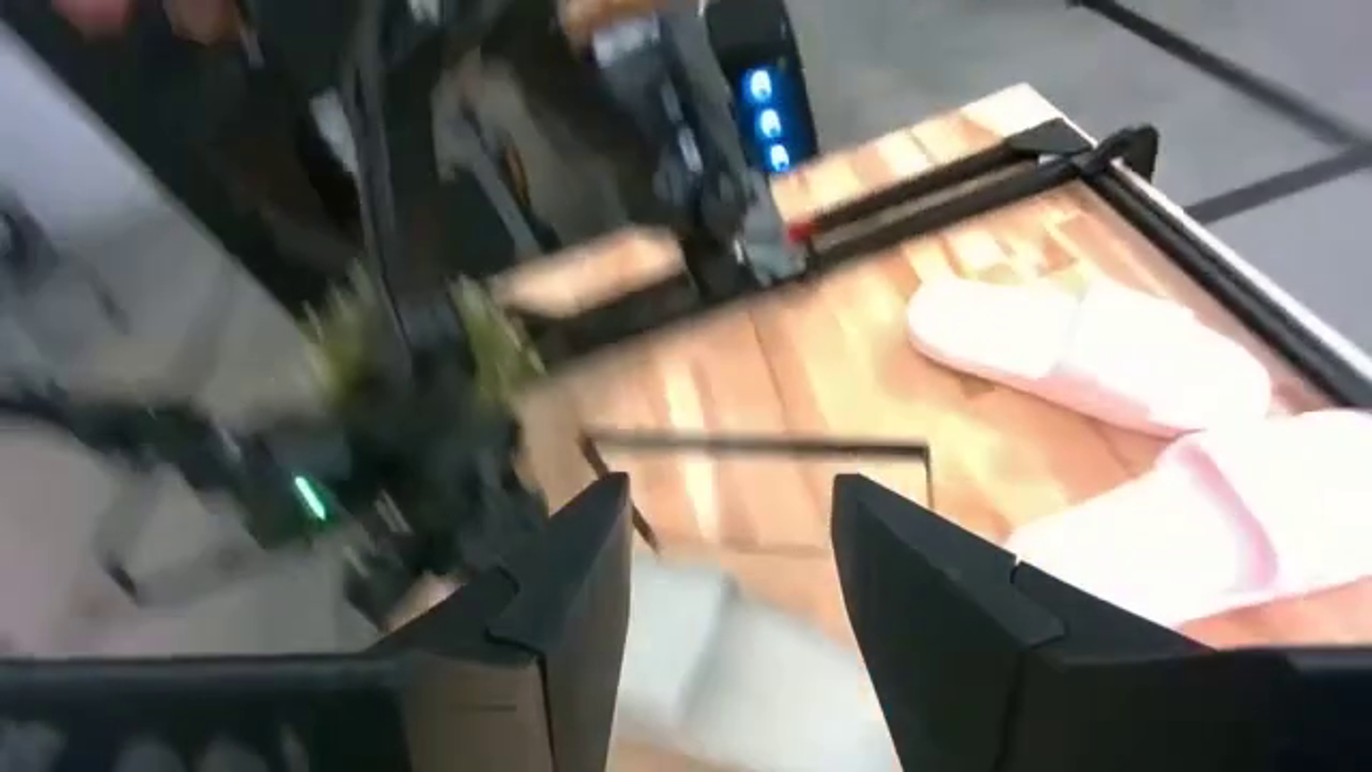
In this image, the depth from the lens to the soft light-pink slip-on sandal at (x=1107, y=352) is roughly 19.2 inches.
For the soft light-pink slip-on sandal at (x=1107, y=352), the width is 3.8 inches.
